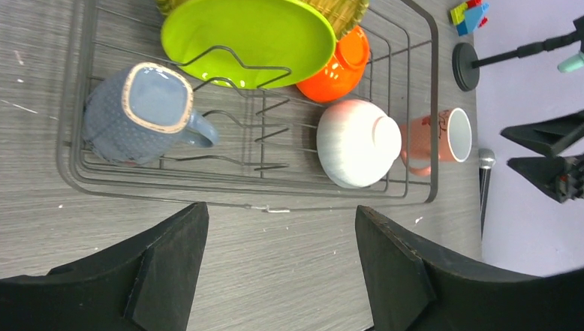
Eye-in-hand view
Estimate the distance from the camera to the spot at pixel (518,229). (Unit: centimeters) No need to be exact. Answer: Estimated at 77cm.
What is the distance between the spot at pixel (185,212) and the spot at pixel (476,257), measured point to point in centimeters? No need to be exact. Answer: ~82cm
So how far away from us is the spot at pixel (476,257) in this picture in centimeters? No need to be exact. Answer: The camera is 76cm from the spot at pixel (476,257).
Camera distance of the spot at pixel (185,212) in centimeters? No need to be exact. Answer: Looks like 12cm.
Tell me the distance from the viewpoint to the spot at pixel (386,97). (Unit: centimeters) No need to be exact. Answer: About 55cm.
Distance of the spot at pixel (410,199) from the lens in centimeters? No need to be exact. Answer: 59cm from the camera.
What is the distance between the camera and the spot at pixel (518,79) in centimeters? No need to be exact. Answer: Depth: 76cm.
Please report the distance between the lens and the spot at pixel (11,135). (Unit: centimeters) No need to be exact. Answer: Depth: 24cm.
